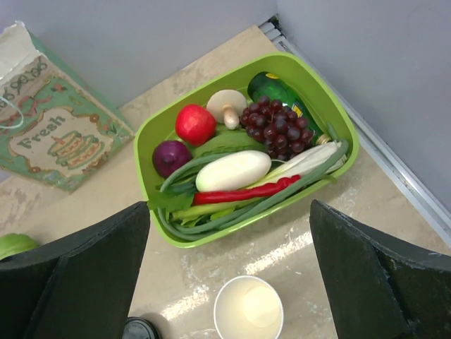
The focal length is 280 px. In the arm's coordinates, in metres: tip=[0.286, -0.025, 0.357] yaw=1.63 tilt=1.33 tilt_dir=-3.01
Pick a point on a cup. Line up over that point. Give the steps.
Cup: pixel (248, 312)
Where the gripper would land: (292, 271)
Offset right in the picture ≈ -0.074 m
Offset up in the picture ≈ -0.061 m
Picture right, in the arm's axes = (cos(yaw), sin(yaw)) = (cos(1.63), sin(1.63)) = (-0.059, 0.998)
Picture up, in the arm's axes = (-sin(yaw), cos(yaw)) = (-0.998, -0.059)
Move = offset right * picture right + offset up * picture up = -0.074 * (-0.059, 0.998) + (-0.061) * (-0.998, -0.059) = (0.065, -0.070) m
Target = tip + move = (0.286, -0.025) + (0.065, -0.070) = (0.351, -0.095) m
Length of the move = sqrt(0.065^2 + (-0.070)^2) = 0.096 m
Lined up to begin with (within 0.02 m)? 0.096 >= 0.02, so no
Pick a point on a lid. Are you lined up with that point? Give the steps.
Lid: pixel (138, 328)
Where the gripper would land: (292, 271)
Offset right in the picture ≈ -0.264 m
Offset up in the picture ≈ -0.088 m
Picture right, in the arm's axes = (cos(yaw), sin(yaw)) = (cos(1.63), sin(1.63)) = (-0.059, 0.998)
Picture up, in the arm's axes = (-sin(yaw), cos(yaw)) = (-0.998, -0.059)
Move = offset right * picture right + offset up * picture up = -0.264 * (-0.059, 0.998) + (-0.088) * (-0.998, -0.059) = (0.103, -0.258) m
Target = tip + move = (0.286, -0.025) + (0.103, -0.258) = (0.389, -0.283) m
Length of the move = sqrt(0.103^2 + (-0.258)^2) = 0.278 m
Lined up (within 0.02 m)? 0.278 >= 0.02, so no
